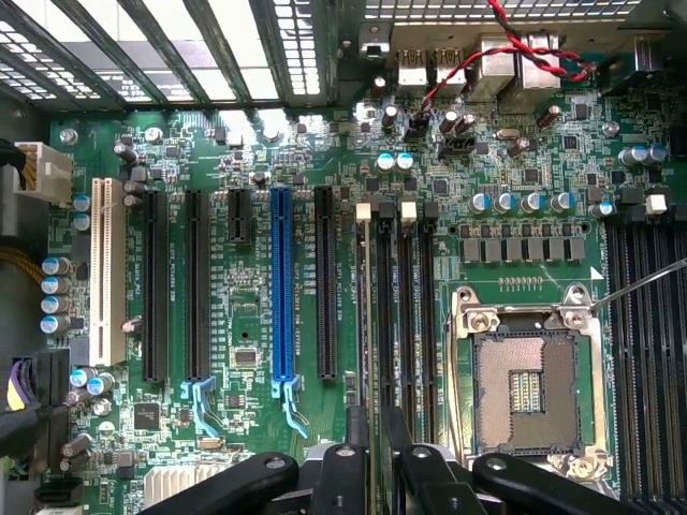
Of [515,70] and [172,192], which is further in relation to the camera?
[172,192]

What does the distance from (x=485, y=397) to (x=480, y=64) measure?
15.5 centimetres

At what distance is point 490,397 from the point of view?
0.203 meters

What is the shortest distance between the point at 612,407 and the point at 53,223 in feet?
0.951

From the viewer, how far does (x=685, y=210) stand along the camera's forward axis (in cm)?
19.4

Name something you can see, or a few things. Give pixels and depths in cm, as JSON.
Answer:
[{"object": "empty CPU socket", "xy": [534, 387], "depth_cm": 20.4}]

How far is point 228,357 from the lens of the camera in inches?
8.07

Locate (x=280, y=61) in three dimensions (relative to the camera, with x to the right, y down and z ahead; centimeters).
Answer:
(-2.5, -8.1, 17.0)

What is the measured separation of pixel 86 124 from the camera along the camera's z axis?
210 mm

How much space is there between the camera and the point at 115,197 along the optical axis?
0.641ft

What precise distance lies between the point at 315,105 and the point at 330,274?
0.280 feet

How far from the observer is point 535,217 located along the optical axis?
210 millimetres

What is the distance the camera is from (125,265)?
203mm

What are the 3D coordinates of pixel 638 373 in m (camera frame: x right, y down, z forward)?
(0.145, 0.055, 0.205)

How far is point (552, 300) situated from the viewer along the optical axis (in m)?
0.208

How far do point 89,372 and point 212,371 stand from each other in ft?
0.186
